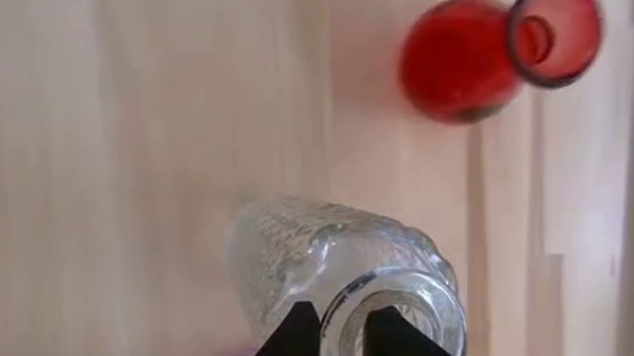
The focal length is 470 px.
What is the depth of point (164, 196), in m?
0.23
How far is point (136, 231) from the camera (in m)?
0.24
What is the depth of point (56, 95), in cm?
21.9
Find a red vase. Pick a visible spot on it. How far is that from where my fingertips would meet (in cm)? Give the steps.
Where the fingertips would meet: at (336, 321), depth ≈ 10.9 cm
Red vase: at (486, 46), depth ≈ 21.2 cm
Forward = object depth - fingertip depth = 21.2 - 10.9 = 10.3 cm
Right of the fingertips ≈ 7.8 cm
Down from the fingertips ≈ -10.7 cm
Distance = sqrt(forward^2 + right^2 + down^2) = sqrt(10.3^2 + 7.8^2 + (-10.7)^2) = 16.8 cm
